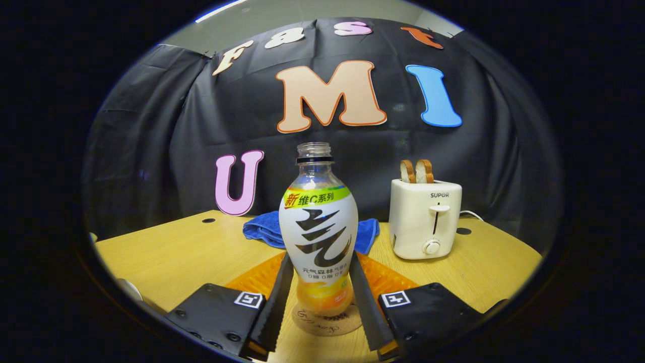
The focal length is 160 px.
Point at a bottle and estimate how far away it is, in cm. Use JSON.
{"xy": [316, 212], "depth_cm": 9.2}
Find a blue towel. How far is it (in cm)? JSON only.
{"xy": [260, 228], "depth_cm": 43.8}
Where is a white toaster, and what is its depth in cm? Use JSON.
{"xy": [424, 203], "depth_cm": 24.7}
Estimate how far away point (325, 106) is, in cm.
62.0
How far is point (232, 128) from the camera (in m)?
0.730
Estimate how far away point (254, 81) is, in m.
0.656
